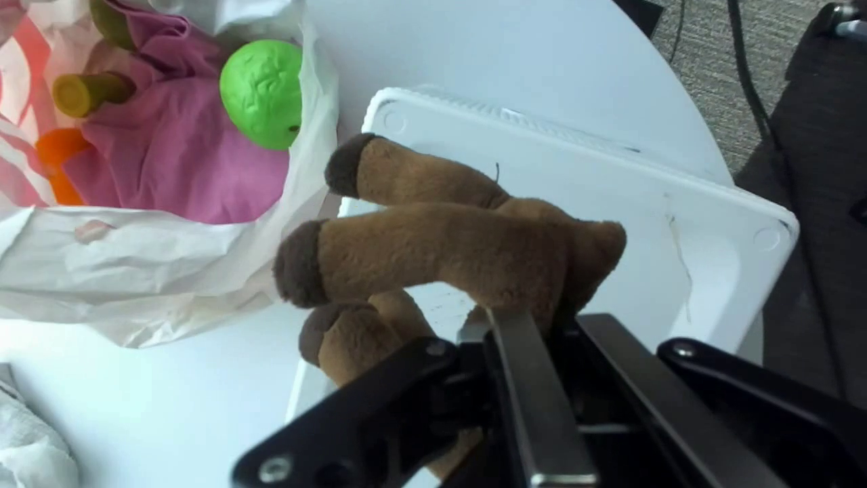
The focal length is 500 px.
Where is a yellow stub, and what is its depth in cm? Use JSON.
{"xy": [77, 94], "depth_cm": 45.2}
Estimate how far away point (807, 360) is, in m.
1.260
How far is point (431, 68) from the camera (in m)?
0.453
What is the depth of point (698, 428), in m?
0.086
